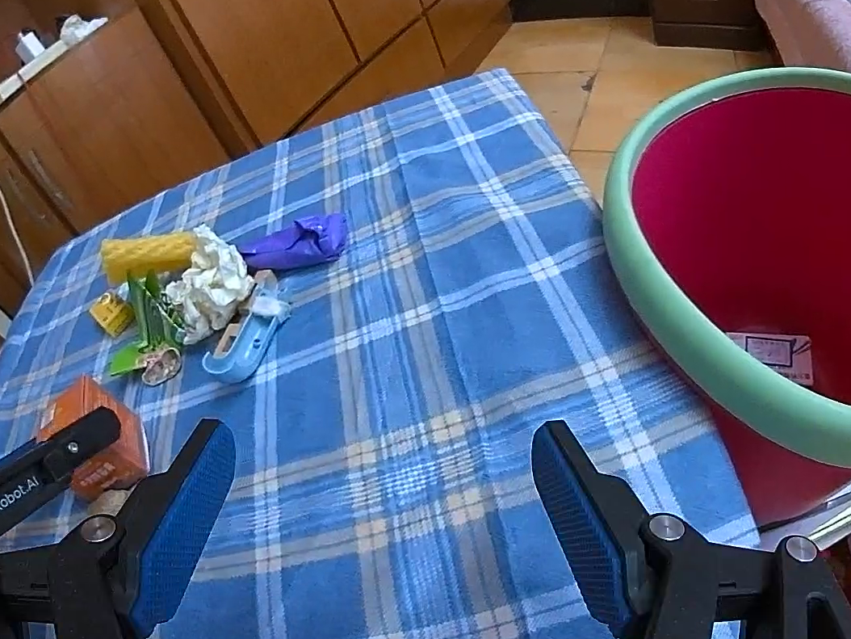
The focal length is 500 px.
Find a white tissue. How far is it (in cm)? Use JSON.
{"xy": [217, 284], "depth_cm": 27.5}
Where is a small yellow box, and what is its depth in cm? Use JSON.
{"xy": [114, 313], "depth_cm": 33.8}
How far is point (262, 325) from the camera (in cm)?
27.9
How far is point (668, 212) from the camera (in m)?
0.271
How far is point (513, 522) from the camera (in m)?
0.162
